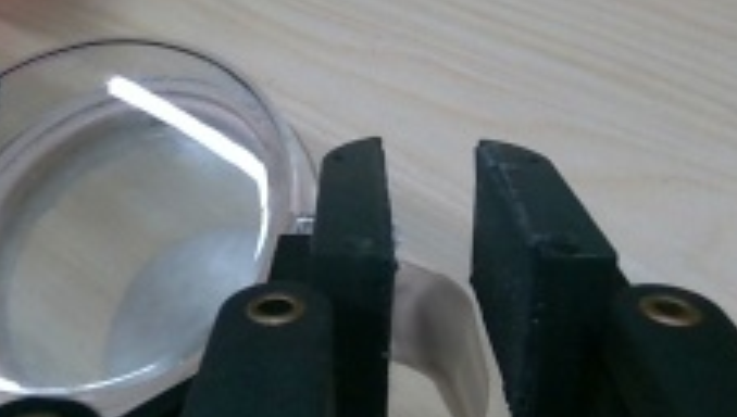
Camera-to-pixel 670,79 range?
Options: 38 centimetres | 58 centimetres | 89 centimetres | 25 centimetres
25 centimetres
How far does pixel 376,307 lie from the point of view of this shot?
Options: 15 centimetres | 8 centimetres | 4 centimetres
8 centimetres
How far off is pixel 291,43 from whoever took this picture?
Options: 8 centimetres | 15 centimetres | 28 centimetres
28 centimetres
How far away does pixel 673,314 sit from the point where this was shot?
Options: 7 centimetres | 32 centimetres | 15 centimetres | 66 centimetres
7 centimetres
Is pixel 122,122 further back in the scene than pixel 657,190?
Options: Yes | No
No
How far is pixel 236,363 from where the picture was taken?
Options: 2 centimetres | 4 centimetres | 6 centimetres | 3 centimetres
6 centimetres
